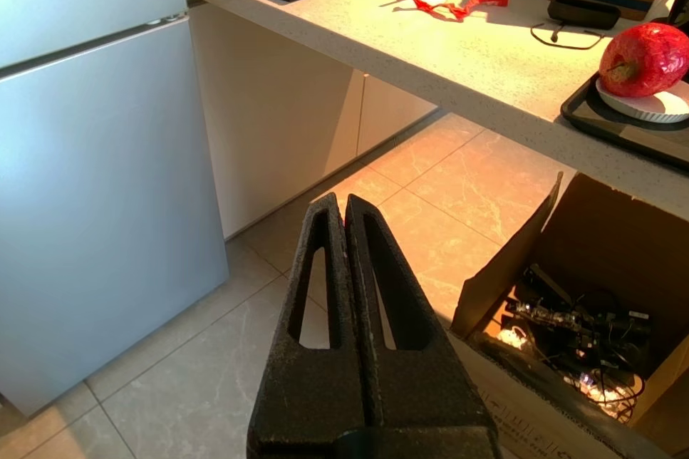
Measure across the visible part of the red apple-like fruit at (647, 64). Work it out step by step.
Real size ≈ 7.3 cm
Opposite edges: (634, 26), (657, 92)
Size in pixels = √((657 − 634)² + (92 − 26)²) = 70 px
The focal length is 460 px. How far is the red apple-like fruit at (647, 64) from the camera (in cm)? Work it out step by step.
Depth = focal length × real size ÷ size in pixels = 460 × 7.3 ÷ 70 = 48.0 cm
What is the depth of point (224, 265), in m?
1.255
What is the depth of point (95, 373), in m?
1.134
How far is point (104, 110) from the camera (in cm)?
78.9
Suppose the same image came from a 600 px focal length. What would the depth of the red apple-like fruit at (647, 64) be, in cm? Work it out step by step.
Depth = focal length × real size ÷ size in pixels = 600 × 7.3 ÷ 70 = 62.6 cm
